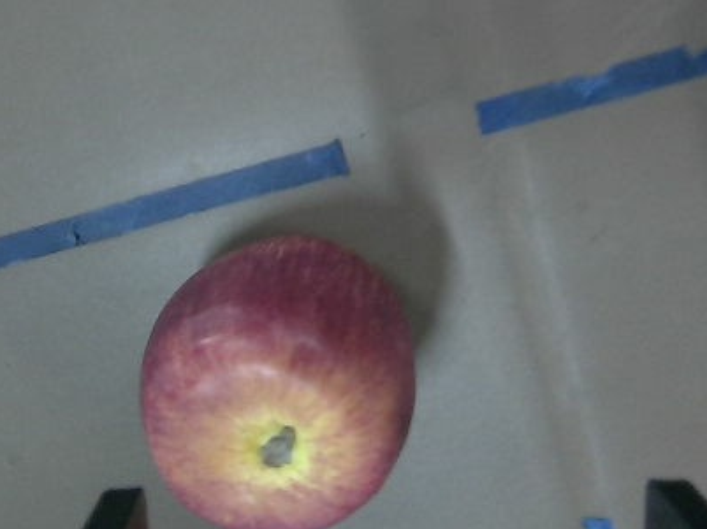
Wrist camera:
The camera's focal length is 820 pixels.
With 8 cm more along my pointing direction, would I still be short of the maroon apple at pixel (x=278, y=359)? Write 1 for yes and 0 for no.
0
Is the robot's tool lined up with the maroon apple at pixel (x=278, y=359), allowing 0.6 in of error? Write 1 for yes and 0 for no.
0
